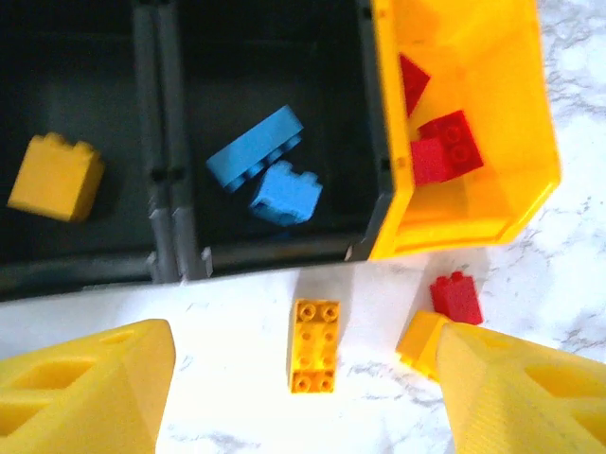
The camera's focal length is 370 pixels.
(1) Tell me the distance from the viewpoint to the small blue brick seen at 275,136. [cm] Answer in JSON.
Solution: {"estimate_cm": 23.9}
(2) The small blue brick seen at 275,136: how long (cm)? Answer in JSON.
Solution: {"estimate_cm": 6.5}
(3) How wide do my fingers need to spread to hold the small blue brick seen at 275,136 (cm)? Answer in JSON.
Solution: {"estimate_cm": 2.0}
